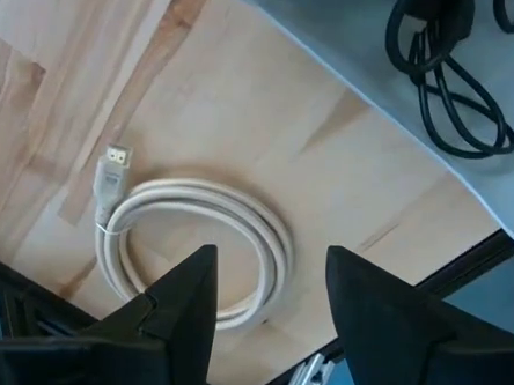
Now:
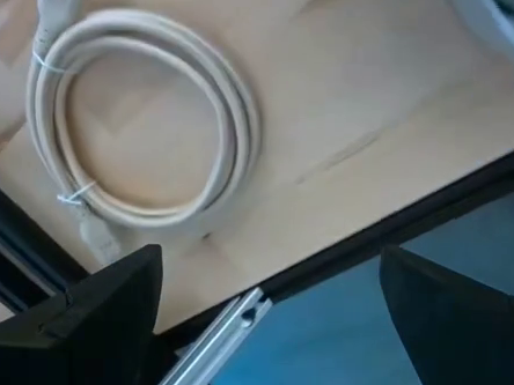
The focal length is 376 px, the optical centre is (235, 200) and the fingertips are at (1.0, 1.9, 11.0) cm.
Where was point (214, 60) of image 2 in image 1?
[241, 204]
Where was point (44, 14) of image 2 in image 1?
[100, 198]
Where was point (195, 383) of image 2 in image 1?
out of view
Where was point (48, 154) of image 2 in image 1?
[121, 287]
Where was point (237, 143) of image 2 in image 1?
[275, 258]
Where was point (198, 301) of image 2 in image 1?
[268, 371]
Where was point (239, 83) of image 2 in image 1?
[265, 214]
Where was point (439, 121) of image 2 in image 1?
[440, 206]
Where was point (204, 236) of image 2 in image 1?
[263, 321]
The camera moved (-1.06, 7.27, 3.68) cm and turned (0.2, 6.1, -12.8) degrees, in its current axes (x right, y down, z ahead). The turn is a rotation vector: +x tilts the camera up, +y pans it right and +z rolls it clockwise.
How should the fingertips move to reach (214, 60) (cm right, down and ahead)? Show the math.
In image 1: (241, 204)
Lens distortion: small
With the camera's turn undone = (241, 204) rotated by (-0.2, -6.1, 12.8) degrees = (200, 202)
Shift in y = 202 - 60 = 142 px
Pixels from centre = 202 - 200 = 2 px
Depth = (focal length * move down - pixels from centre * move ahead) / shift = (376 * 7.27 - 2 * 3.68) / 142 = (2733.52 - 7.36) / 142 = 2726.16 / 142 = 19.2 cm
Right of the camera = (x - centre x) * depth / focal length = (214 - 235) * 19.2 / 376 = -1.1 cm
Down from the camera = (y - centre y) * depth / focal length = (60 - 200) * 19.2 / 376 = -7.1 cm
From the fingertips = (right, down, depth) - fingertips = (-1.1, -7.1, 19.2) - (1.0, 1.9, 11.0) = (-2.1, -9.0, 8.2) cm
Between the fingers? no
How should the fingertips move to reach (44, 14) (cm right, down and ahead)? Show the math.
In image 1: (100, 198)
Lens distortion: small
With the camera's turn undone = (100, 198) rotated by (-0.2, -6.1, 12.8) degrees = (57, 163)
Shift in y = 163 - 14 = 149 px
Pixels from centre = 163 - 200 = -37 px
Depth = (focal length * move down - pixels from centre * move ahead) / shift = (376 * 7.27 - (-37) * 3.68) / 149 = (2733.52 - (-136.16)) / 149 = 2869.68 / 149 = 19.3 cm
Right of the camera ~ -9.9 cm
Down from the camera ~ -9.7 cm
From the fingertips = (right, down, depth) - fingertips = (-9.9, -9.7, 19.3) - (1.0, 1.9, 11.0) = (-10.9, -11.6, 8.3) cm
Between the fingers? no
